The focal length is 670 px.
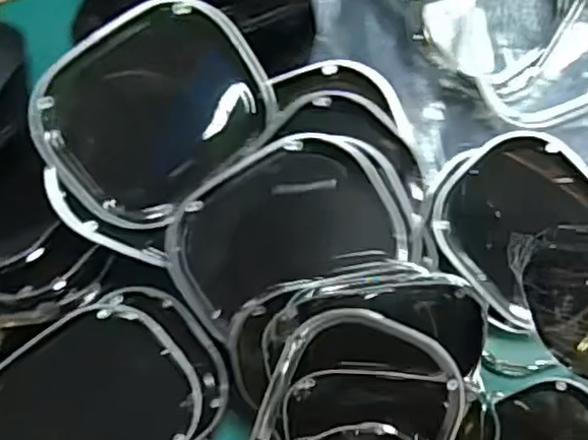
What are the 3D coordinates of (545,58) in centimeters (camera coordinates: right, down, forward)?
(19.7, -12.2, 52.5)

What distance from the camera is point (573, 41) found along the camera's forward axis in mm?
522

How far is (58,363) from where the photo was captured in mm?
465

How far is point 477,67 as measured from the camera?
0.524 m

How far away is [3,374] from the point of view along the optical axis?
464 millimetres

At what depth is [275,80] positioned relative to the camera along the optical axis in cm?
49.3

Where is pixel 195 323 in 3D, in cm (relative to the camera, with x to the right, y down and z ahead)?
(-6.3, 7.1, 45.2)

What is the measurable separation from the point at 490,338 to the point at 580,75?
0.223 metres

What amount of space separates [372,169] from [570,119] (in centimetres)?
17.7

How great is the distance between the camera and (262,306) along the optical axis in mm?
406

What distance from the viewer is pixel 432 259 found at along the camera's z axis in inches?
18.08

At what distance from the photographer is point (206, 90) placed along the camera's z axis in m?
0.557

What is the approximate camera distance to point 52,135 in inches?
17.85

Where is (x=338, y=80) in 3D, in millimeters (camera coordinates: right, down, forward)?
(36, -96, 505)
